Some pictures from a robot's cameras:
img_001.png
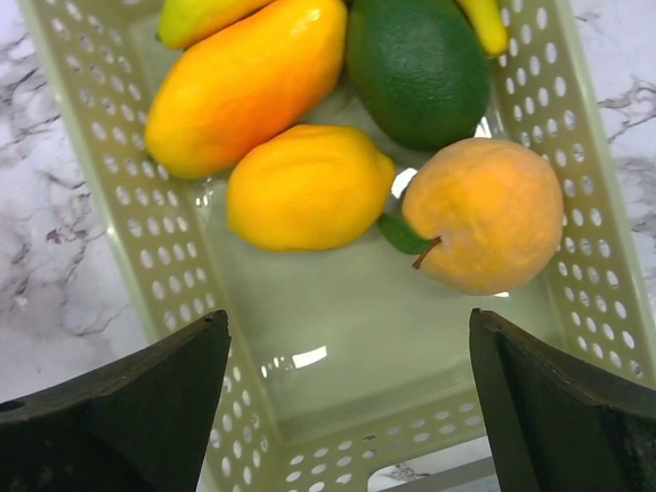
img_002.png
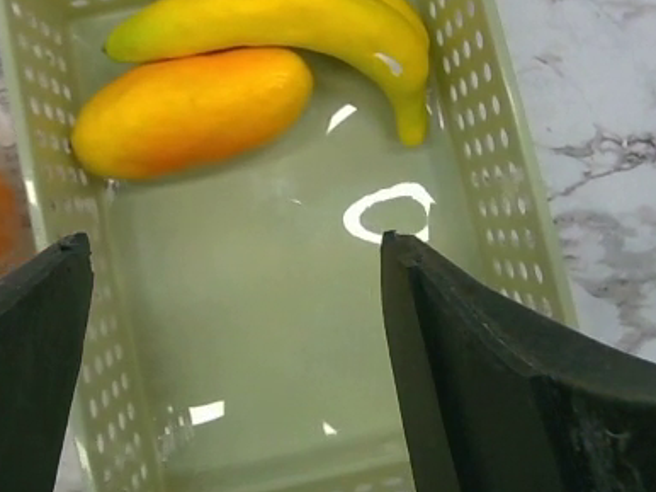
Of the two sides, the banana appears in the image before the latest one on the right.
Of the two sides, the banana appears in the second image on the left.
